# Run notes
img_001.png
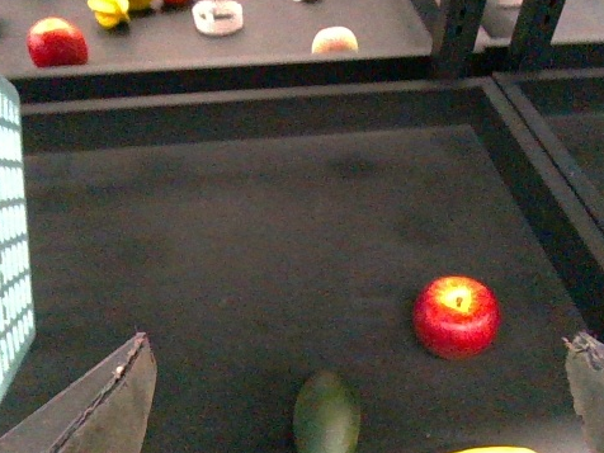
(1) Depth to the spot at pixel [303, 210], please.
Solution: 0.649 m
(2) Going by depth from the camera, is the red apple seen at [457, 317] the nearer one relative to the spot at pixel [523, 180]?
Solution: yes
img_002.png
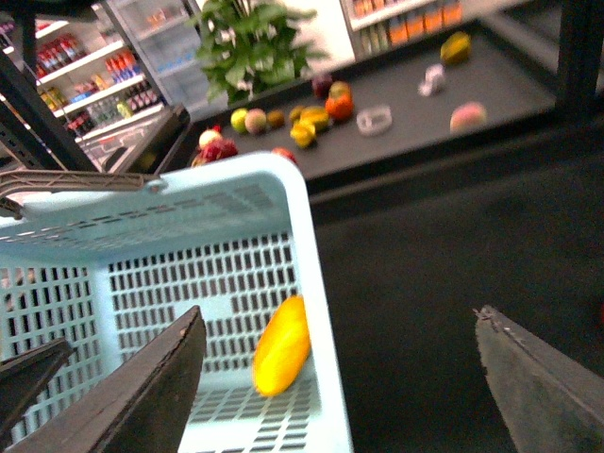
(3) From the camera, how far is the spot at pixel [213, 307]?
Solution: 0.518 m
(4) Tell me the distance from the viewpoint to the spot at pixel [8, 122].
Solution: 0.760 m
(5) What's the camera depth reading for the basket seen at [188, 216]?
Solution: 0.404 m
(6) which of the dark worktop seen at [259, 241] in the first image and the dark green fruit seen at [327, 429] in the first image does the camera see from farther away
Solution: the dark worktop
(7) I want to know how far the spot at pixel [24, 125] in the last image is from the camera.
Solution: 0.786 m
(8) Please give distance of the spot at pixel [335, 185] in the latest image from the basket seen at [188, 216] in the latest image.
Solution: 0.503 m
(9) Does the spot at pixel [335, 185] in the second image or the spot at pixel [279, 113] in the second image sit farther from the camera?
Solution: the spot at pixel [279, 113] in the second image
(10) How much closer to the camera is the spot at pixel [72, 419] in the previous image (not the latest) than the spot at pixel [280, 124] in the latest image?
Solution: 1.233 m
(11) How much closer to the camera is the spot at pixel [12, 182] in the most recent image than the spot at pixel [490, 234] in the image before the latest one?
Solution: 0.356 m
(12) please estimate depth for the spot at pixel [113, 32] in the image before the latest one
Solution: 0.991 m
